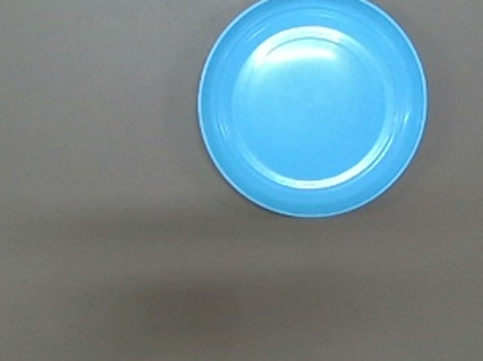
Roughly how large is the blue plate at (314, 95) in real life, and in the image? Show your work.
Real size: about 19.8 cm
Edge pixels: (231, 183), (393, 21)
Apparent size = sqrt((393 - 231)^2 + (183 - 21)^2) = 229 px
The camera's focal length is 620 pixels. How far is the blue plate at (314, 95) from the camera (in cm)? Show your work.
Depth = focal length * real size / apparent size = 620 * 19.8 / 229 = 53.6 cm
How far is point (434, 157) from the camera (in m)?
0.563
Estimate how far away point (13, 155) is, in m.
0.549
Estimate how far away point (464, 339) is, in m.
0.583
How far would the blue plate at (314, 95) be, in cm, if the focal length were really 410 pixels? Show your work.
Depth = focal length * real size / apparent size = 410 * 19.8 / 229 = 35.4 cm
